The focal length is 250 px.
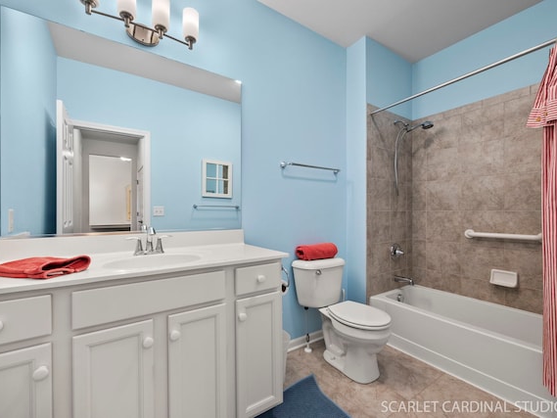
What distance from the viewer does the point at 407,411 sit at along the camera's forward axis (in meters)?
1.38

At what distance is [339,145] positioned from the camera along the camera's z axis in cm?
227

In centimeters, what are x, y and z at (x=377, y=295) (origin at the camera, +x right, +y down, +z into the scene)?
(86, 75, 221)

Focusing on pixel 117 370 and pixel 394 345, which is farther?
pixel 394 345

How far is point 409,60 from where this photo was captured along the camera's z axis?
101 inches

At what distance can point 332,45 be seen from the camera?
87.1 inches

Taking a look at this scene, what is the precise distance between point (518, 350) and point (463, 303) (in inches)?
31.1

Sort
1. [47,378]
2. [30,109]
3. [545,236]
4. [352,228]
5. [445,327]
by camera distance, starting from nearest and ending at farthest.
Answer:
[47,378] → [30,109] → [545,236] → [445,327] → [352,228]

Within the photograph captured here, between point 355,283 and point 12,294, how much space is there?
84.9 inches

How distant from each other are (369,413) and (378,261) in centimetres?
116

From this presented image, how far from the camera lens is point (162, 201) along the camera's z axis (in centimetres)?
142

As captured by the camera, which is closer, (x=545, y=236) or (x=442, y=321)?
(x=545, y=236)

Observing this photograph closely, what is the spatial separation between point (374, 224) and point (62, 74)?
2307 mm

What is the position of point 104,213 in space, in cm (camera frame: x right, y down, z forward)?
(-93, 3, 129)

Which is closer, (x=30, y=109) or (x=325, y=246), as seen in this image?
(x=30, y=109)

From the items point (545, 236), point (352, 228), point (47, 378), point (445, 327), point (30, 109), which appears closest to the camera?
point (47, 378)

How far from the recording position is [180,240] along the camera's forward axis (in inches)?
57.5

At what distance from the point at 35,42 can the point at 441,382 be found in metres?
2.93

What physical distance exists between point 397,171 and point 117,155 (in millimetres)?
2315

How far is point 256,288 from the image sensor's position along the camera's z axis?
120 cm

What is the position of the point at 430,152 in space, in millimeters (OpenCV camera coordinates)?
(1472, -553, 2485)

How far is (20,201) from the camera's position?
1.09 metres

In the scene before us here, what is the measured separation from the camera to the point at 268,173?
6.02ft
